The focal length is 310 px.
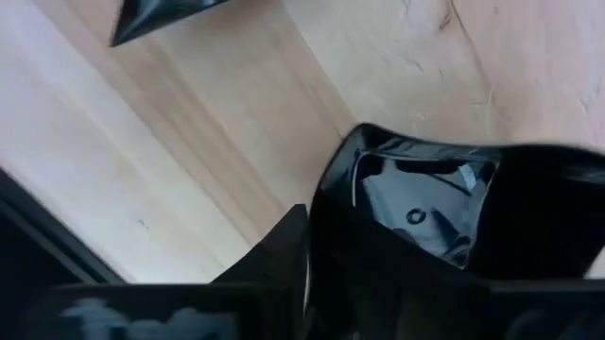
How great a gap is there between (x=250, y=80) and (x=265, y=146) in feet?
0.085

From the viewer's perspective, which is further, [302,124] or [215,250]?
[215,250]

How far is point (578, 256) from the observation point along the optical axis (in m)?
0.111

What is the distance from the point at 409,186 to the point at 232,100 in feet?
0.239

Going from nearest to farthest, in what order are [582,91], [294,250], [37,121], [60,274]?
[294,250]
[582,91]
[37,121]
[60,274]

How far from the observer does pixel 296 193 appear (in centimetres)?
12.9

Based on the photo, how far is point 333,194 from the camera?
0.388 ft

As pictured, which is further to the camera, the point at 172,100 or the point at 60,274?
the point at 60,274

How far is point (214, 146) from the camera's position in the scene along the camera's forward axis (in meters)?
0.124

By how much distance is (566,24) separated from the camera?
96 millimetres

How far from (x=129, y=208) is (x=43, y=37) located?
7.4cm

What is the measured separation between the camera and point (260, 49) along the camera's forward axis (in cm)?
10.8

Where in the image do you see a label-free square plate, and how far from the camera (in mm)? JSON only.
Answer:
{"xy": [415, 203], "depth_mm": 114}

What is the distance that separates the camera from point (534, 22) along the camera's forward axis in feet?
0.315

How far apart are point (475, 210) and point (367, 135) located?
0.048 metres

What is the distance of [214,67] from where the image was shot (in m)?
0.112

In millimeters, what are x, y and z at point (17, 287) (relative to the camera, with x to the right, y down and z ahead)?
(-142, 60, 153)

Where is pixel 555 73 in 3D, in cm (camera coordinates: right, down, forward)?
(8.4, -3.1, 10.1)
